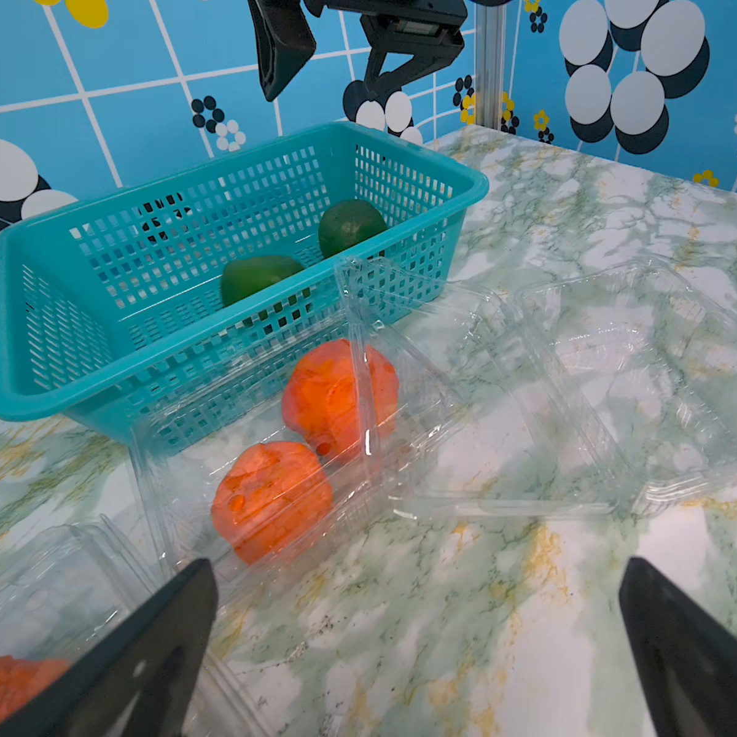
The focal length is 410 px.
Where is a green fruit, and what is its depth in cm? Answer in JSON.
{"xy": [350, 223], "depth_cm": 38.2}
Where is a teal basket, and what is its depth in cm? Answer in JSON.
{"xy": [109, 331], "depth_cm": 40.3}
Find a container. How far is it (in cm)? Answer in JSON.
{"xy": [710, 410], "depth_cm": 29.7}
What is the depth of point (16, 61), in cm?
39.1
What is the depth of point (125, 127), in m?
0.466
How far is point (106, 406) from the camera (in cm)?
23.6
